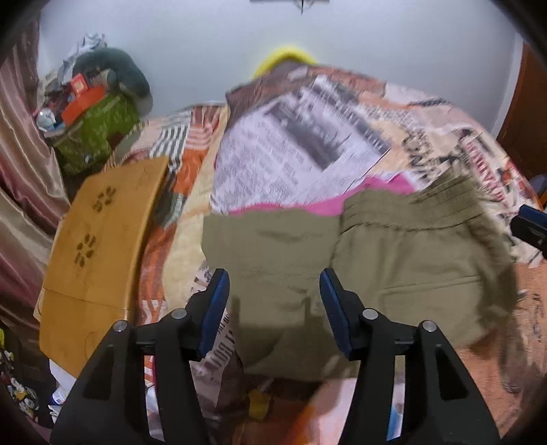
From the camera's point of view, is the spot at (x=405, y=334) more than 0.05 m away?
Options: Yes | No
Yes
What is the direct line distance between the spot at (x=375, y=245) and the spot at (x=402, y=151)?
Options: 0.44 m | 0.25 m
0.25 m
How much distance separates the camera from the spot at (x=402, y=151)?
Options: 0.07 m | 0.32 m | 0.15 m
0.32 m
I'm trying to figure out if the spot at (x=228, y=242) or the spot at (x=356, y=254) is closer to the camera. Which?
Options: the spot at (x=228, y=242) | the spot at (x=356, y=254)
the spot at (x=356, y=254)
Could you work out the distance between the spot at (x=333, y=225) and the spot at (x=405, y=334)?
Options: 0.16 m | 0.35 m
0.16 m
How far away from the viewer does the spot at (x=333, y=225) sit?
Options: 0.22 m | 0.06 m | 0.11 m
0.22 m
